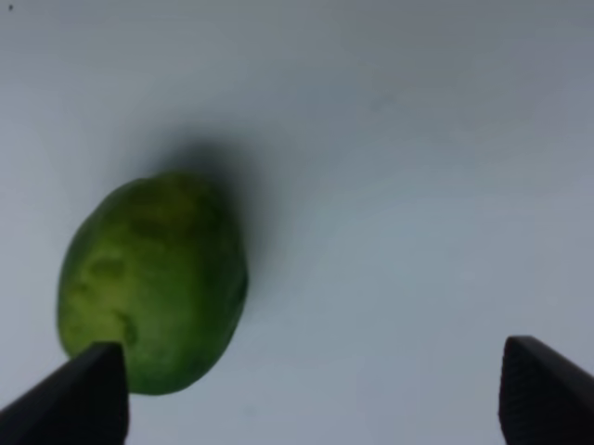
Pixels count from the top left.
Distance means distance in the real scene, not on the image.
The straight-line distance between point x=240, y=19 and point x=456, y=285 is 13 cm.
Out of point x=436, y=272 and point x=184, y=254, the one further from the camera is point x=436, y=272.
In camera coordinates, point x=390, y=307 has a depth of 23 cm.
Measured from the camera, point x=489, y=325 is 23 cm away.
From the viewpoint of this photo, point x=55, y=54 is 21 cm away.
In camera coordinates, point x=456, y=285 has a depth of 22 cm.
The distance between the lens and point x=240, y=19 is 20 cm.
